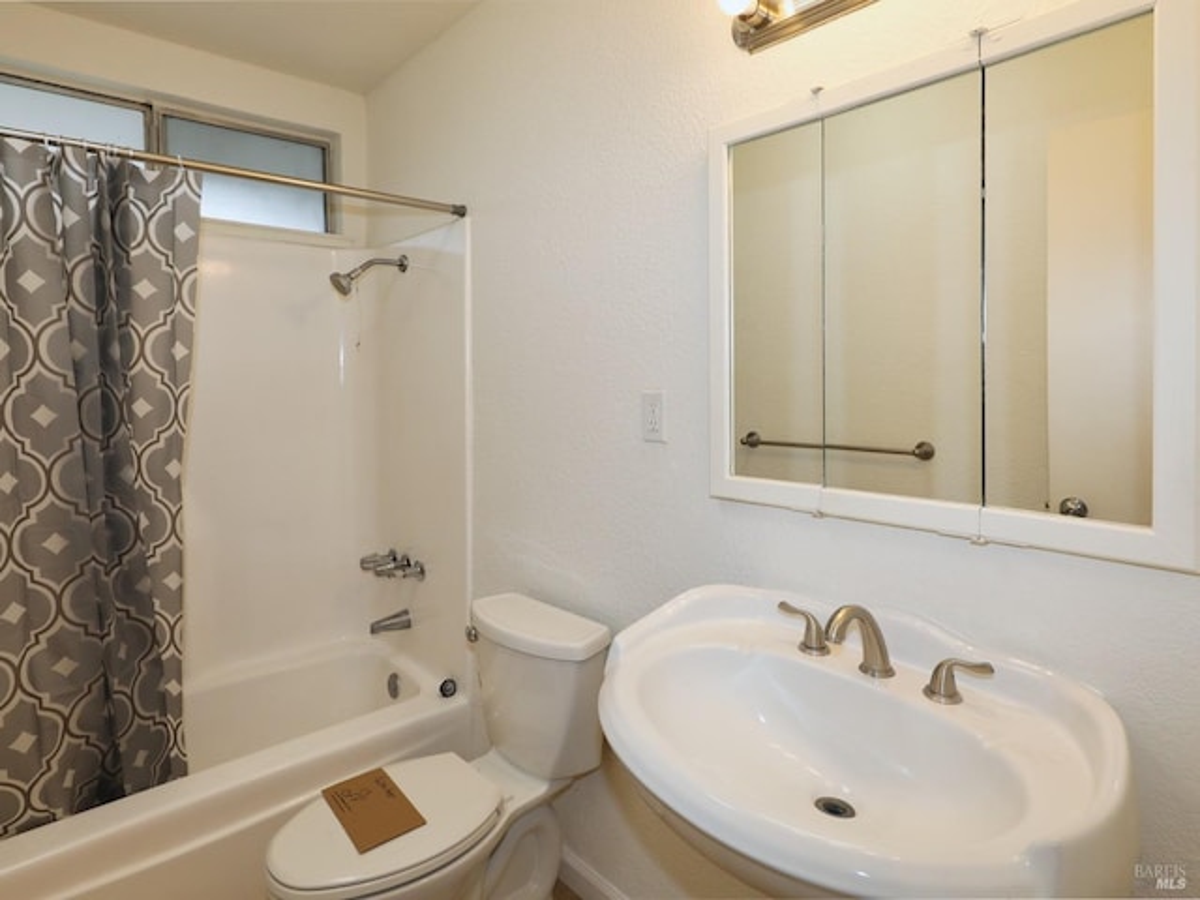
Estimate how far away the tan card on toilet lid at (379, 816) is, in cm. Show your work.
Endpoints: (354, 776), (395, 840)
Actual span ~ 15.5 cm
Apparent span = sqrt((395 - 354)**2 + (840 - 776)**2) = 76 px
Focal length ~ 650 px
Distance = focal length * actual span / apparent span = 650 * 15.5 / 76 = 132.6 cm
